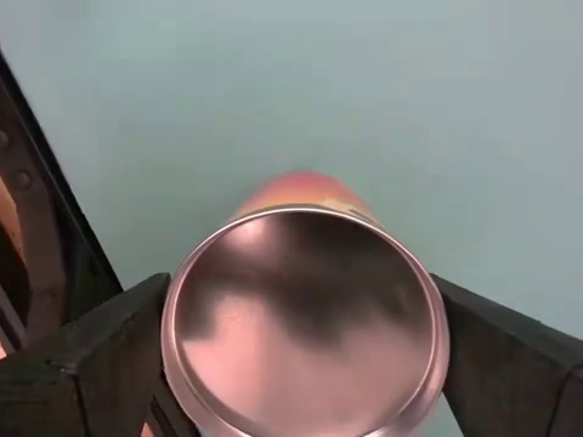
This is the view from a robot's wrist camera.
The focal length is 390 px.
Along the camera's viewing axis, pixel column 300, row 148 is 170 mm out.
Seen from the camera, pixel column 215, row 410 lies at a depth of 92 mm.
Straight-line distance, pixel column 1, row 28 to pixel column 338, row 157: 152 mm.
From pixel column 38, row 203 to pixel column 510, row 231 it is 205 mm.
